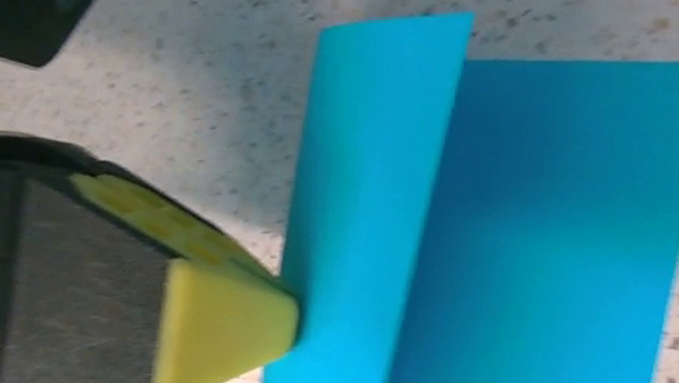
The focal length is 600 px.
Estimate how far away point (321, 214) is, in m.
0.15
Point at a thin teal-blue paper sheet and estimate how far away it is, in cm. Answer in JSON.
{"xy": [486, 229], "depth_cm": 17.9}
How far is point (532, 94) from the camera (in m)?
0.17
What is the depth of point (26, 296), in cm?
12.1
